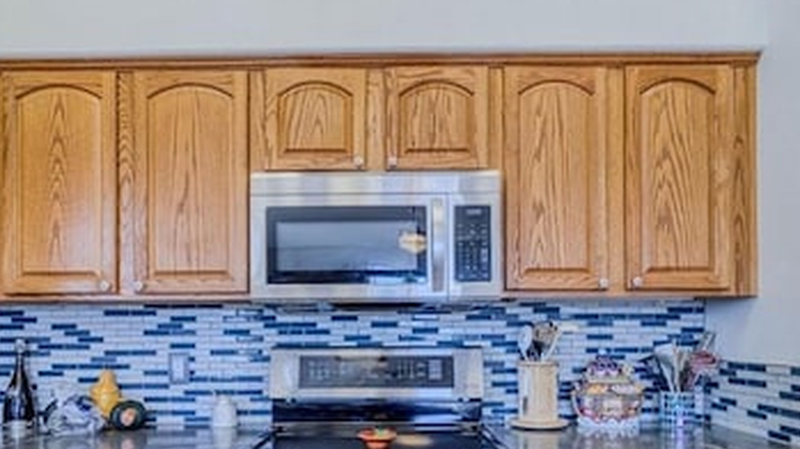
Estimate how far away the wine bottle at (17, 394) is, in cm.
243.8
